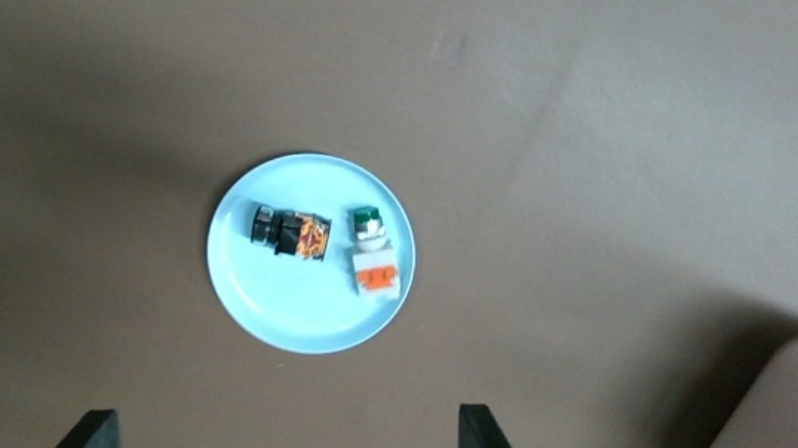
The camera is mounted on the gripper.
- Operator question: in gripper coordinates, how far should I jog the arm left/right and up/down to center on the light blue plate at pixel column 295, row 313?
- left by 21 mm and down by 74 mm
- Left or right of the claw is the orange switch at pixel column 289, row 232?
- left
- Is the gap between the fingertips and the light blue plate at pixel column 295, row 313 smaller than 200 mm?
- nope
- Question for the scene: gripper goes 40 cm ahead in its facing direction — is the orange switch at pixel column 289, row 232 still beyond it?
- nope
